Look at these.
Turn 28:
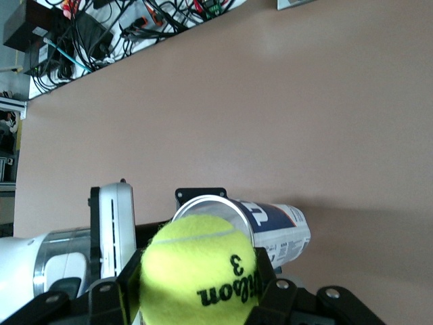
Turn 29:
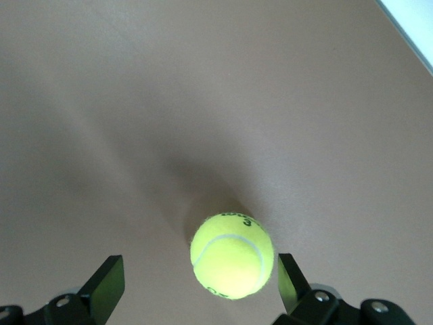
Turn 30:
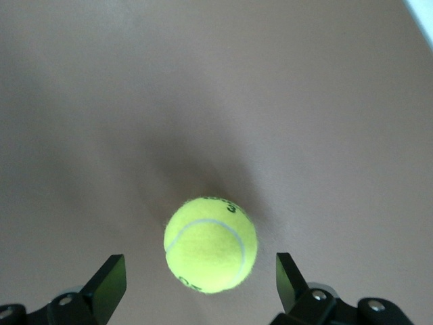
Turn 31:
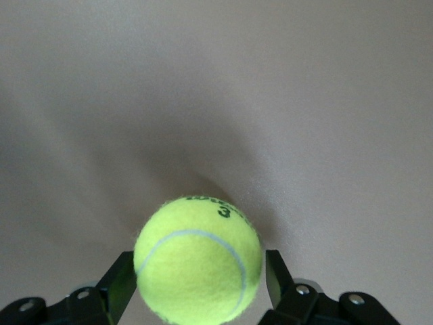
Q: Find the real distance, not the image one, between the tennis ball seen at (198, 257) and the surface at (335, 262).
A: 106 millimeters
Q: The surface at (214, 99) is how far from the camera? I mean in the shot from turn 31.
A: 164 millimeters
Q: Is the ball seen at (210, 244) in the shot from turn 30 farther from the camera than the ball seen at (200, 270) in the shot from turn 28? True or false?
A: true
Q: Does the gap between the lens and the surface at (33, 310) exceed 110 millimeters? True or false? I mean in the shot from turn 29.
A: true
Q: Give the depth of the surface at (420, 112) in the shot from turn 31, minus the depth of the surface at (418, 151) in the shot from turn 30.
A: -54 millimeters
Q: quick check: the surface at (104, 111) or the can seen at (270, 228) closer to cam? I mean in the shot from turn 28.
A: the can seen at (270, 228)
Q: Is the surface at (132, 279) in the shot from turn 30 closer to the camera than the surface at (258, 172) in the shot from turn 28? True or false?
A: true
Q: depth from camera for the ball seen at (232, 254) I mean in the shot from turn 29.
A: 181 millimeters
